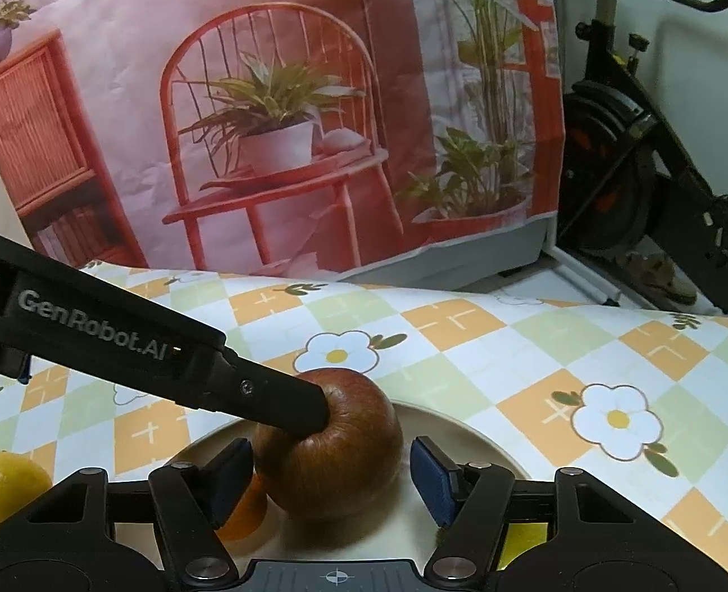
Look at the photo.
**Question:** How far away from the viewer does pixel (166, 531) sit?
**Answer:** Close to 5.9 cm.

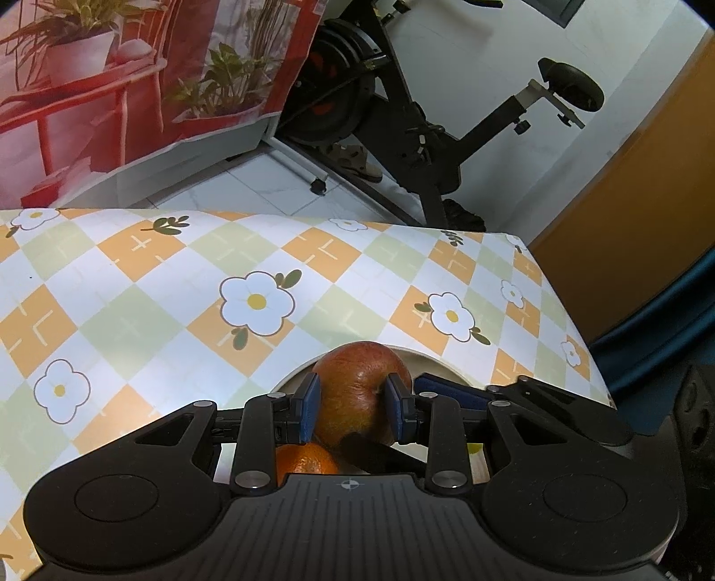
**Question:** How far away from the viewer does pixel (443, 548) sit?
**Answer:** Close to 4.2 cm.

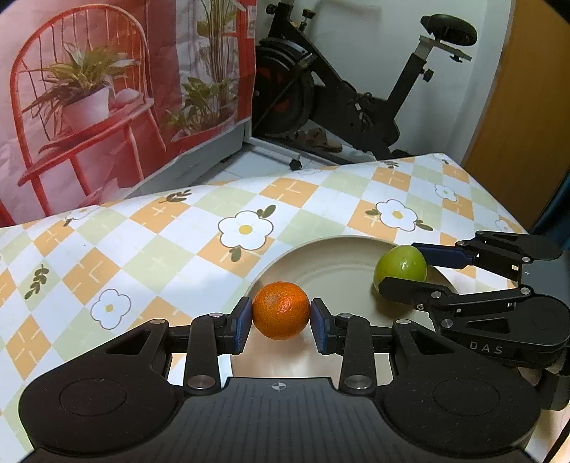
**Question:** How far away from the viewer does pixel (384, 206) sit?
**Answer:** Close to 31.1 cm.

